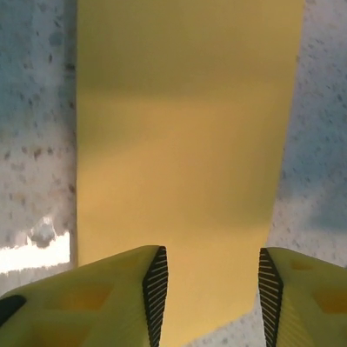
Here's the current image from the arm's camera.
The gripper should point straight at the sheet at pixel (183,104). How far must it move in each in-plane direction? No need to be exact. Reply in plain English. 1 centimeter left and 2 centimeters up, roughly.
How far forward is the sheet at pixel (183,104), measured from the fingertips along where the gripper points? No need to be exact. Reply in plain English. Around 7 centimeters forward.
